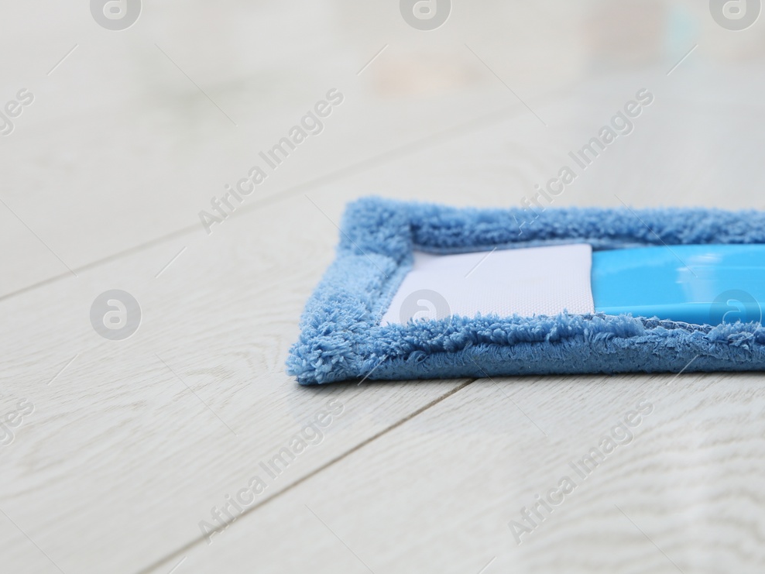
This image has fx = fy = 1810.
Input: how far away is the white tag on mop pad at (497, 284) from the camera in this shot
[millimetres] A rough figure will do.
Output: 676
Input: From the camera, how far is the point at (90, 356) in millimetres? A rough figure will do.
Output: 658
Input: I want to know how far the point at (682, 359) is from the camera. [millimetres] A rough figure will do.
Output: 628
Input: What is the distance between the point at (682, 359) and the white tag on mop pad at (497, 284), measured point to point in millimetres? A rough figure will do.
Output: 86
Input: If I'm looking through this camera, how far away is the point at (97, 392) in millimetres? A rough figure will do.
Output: 632
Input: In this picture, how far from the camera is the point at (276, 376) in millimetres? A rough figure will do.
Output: 640
